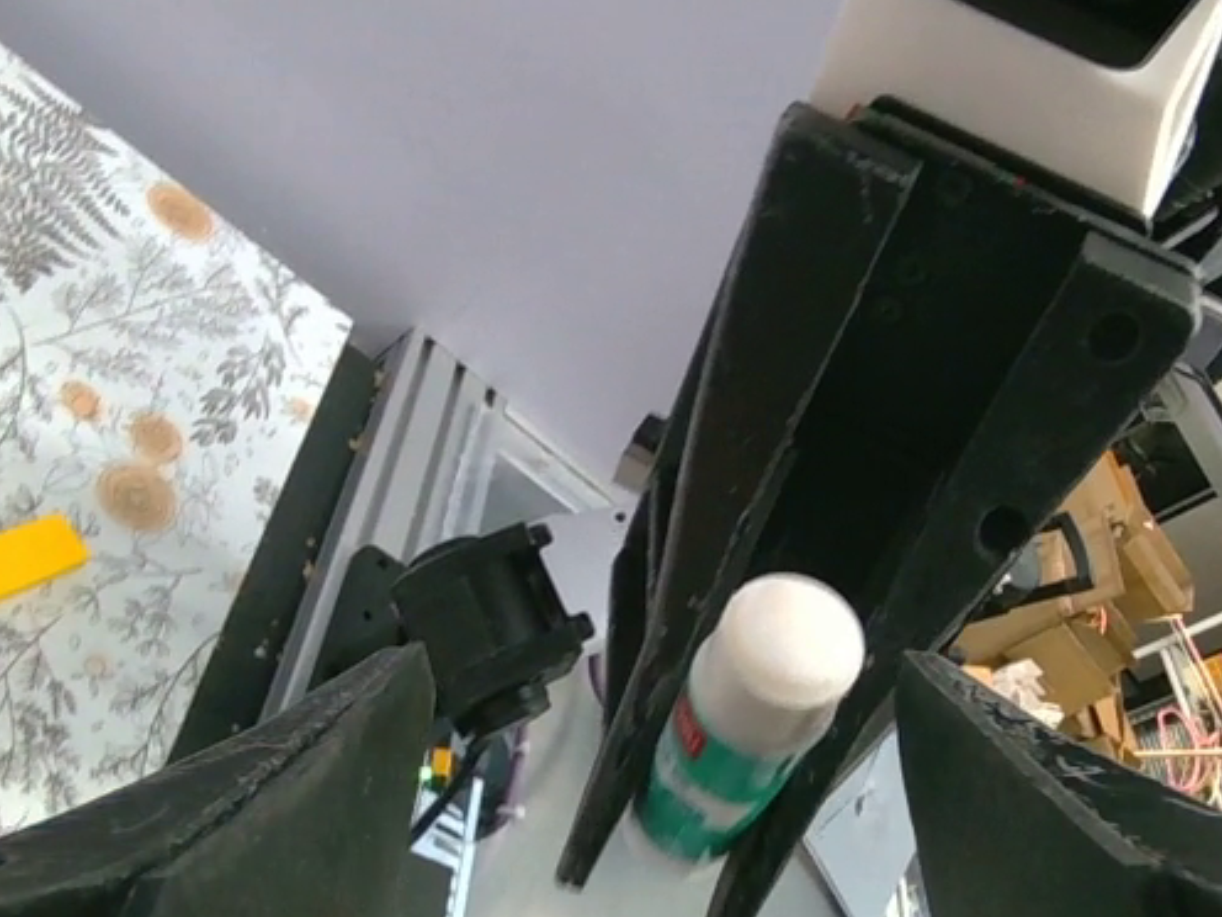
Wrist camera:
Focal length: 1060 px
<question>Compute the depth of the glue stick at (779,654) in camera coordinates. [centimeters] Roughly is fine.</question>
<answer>12</answer>
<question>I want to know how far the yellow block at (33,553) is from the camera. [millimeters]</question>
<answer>455</answer>
